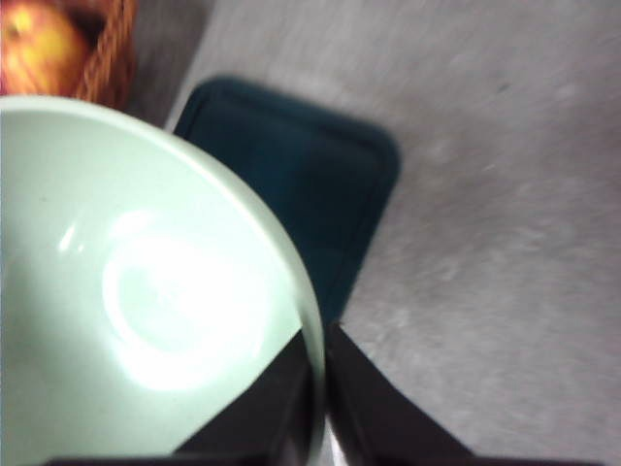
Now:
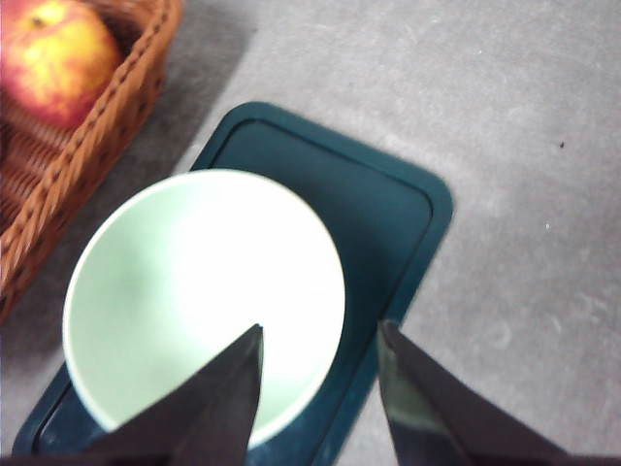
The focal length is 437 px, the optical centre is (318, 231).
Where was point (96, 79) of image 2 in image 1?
[70, 77]
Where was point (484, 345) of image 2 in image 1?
[432, 278]
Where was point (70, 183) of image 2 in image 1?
hidden
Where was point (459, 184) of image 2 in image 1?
[406, 136]
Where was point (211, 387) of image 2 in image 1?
on the gripper
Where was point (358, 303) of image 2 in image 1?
[322, 251]
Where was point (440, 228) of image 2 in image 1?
[389, 179]
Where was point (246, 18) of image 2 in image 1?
out of view
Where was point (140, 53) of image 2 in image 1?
[103, 48]
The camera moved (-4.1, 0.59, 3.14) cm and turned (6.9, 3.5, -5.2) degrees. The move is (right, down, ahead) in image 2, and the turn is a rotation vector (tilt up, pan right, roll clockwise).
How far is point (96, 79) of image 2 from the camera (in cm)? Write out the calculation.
In image 1: (70, 77)
Lens distortion: small
Without the rotation = (70, 77) rotated by (-6.9, -3.5, 5.2) degrees = (57, 107)
Shift in x = 57 - 96 = -39 px
Pixels from centre = 57 - 318 = -261 px
Depth = (focal length × move right - pixels from centre × move ahead) / shift = (437 × (-4.1) - (-261) × 3.14) / (-39) = (-1791.7 - (-819.54)) / (-39) = -972.16 / (-39) = 24.9 cm
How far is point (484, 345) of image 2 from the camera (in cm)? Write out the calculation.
In image 1: (432, 278)
Lens distortion: small
Without the rotation = (432, 278) rotated by (-6.9, -3.5, 5.2) degrees = (399, 340)
Shift in x = 399 - 484 = -85 px
Pixels from centre = 399 - 318 = 81 px
Depth = (focal length × move right - pixels from centre × move ahead) / shift = (437 × (-4.1) - 81 × 3.14) / (-85) = (-1791.7 - 254.34) / (-85) = -2046.04 / (-85) = 24.1 cm
